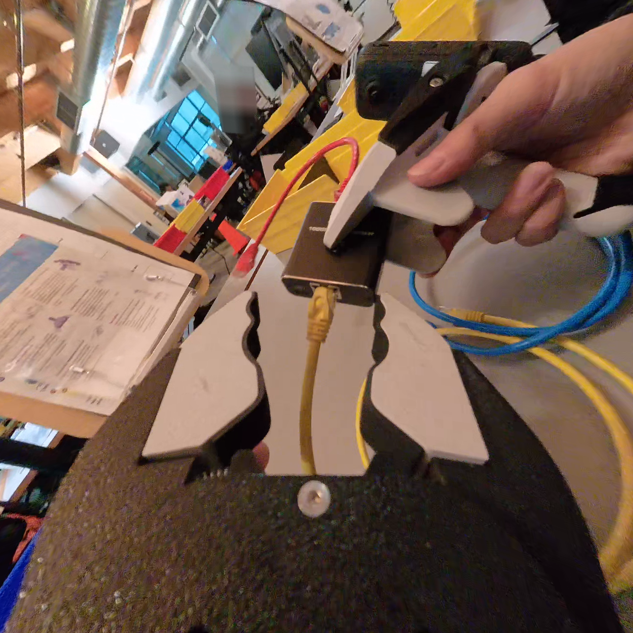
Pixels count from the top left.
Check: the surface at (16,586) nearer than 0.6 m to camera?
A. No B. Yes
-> B. Yes
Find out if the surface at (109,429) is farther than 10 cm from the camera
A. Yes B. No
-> B. No
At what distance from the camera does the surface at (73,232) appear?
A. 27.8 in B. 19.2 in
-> B. 19.2 in
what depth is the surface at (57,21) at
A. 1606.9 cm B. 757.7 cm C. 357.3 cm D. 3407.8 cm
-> C. 357.3 cm
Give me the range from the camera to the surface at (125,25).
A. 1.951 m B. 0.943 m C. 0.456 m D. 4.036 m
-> D. 4.036 m
